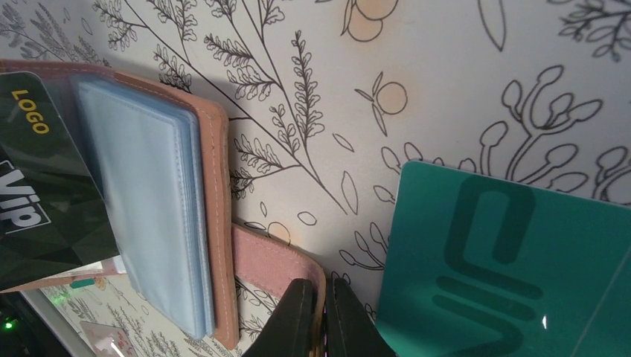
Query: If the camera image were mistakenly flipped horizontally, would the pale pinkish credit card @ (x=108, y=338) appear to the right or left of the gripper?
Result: Right.
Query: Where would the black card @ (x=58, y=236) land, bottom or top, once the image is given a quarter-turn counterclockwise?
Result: Bottom.
